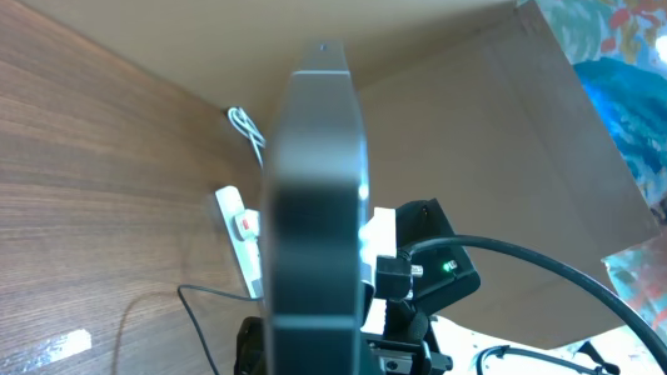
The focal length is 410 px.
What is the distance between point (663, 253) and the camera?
215.1 centimetres

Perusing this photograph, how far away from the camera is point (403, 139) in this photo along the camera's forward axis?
41.76 inches

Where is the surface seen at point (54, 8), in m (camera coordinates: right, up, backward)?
(-0.336, 0.216, -0.479)

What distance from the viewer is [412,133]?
1056 millimetres

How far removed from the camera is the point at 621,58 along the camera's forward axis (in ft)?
7.464

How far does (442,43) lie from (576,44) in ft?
5.750

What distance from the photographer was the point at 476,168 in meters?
1.012

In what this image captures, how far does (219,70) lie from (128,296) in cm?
48.1

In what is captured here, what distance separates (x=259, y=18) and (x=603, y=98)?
2273 mm

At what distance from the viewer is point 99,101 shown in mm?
510

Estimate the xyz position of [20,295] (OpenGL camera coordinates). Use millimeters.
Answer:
(-250, -87, -311)

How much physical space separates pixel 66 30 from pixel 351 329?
0.610 metres

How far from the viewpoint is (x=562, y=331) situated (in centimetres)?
93.8

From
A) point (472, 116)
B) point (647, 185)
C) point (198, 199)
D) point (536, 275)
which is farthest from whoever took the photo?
point (647, 185)

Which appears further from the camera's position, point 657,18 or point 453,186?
point 657,18

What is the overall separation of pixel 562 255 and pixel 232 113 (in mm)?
834

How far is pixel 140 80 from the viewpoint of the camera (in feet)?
2.070

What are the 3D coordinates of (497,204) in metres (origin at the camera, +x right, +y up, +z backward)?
(0.397, -0.041, -0.993)

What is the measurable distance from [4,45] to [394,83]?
843 mm

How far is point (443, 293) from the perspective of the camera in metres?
0.270

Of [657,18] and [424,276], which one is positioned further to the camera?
[657,18]

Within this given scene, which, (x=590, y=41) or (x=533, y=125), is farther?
(x=590, y=41)

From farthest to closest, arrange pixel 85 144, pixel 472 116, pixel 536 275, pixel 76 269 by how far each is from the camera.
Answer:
pixel 472 116 > pixel 536 275 > pixel 85 144 > pixel 76 269
